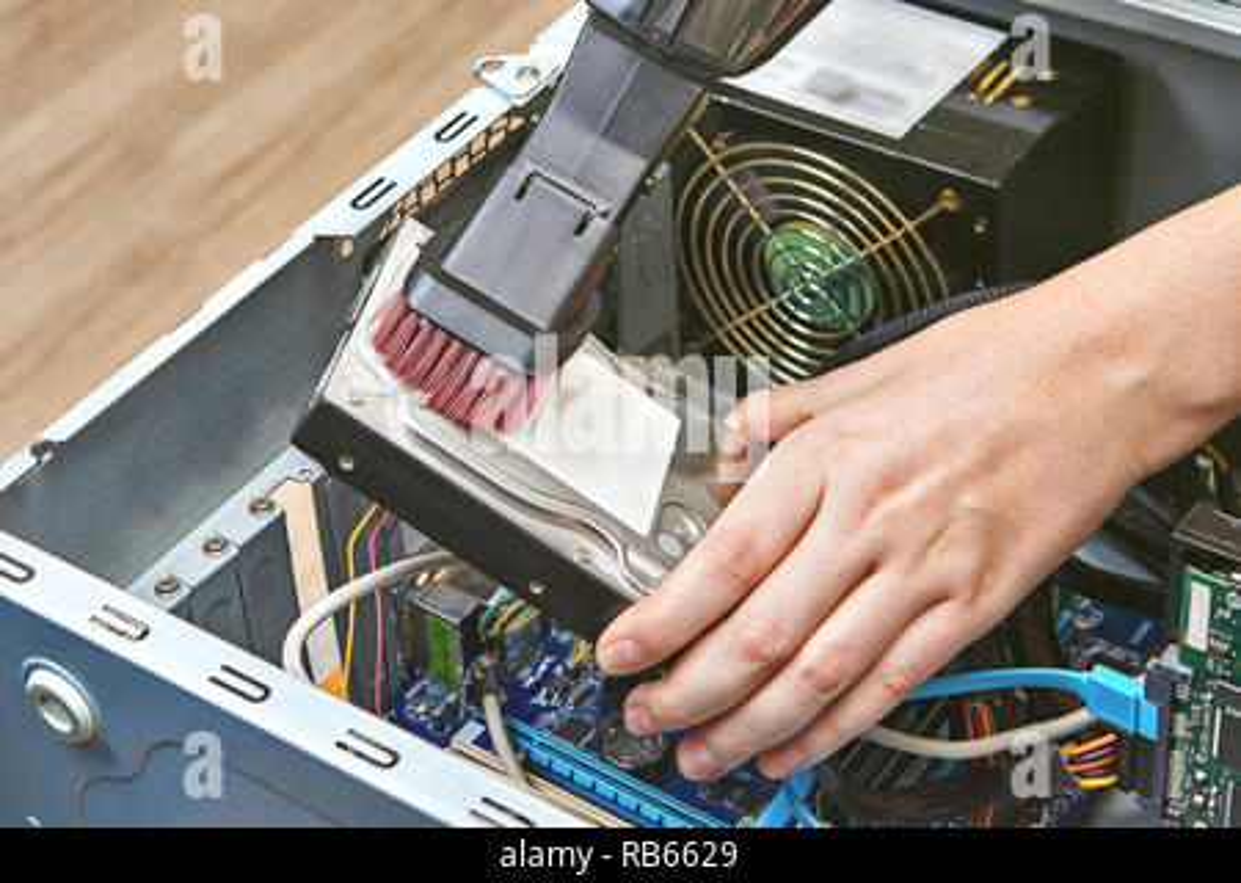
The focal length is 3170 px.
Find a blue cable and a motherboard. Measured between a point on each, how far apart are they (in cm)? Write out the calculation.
Blue cable: at (1085, 685), depth ≈ 95.1 cm
Motherboard: at (583, 740), depth ≈ 101.2 cm
Offset across the image ≈ 15.3 cm
Depth offset = 101.2 - 95.1 = 6.1 cm
Straight-line distance = √(offset across the image² + depth offset²) = √(15.3² + 6.1²) = 16.5 cm
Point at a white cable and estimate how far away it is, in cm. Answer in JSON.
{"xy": [977, 743], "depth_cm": 95.7}
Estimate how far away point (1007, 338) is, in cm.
94.3
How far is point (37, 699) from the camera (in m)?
0.930
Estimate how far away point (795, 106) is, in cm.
107.4
